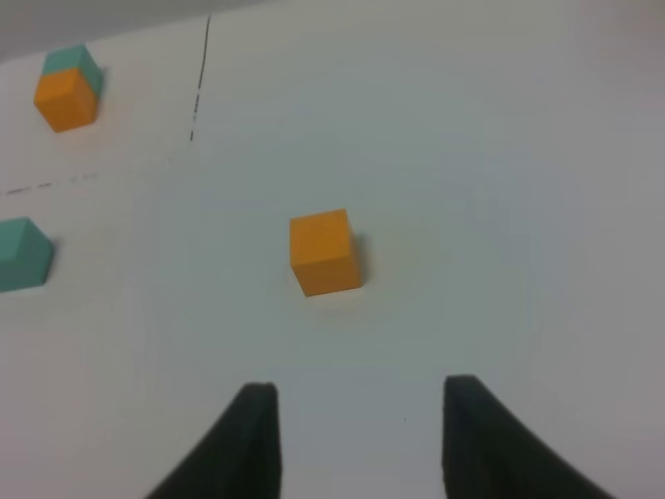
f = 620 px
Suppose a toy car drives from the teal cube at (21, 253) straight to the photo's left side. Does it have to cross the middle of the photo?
No
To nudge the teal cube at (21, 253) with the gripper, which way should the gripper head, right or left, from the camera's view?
Left
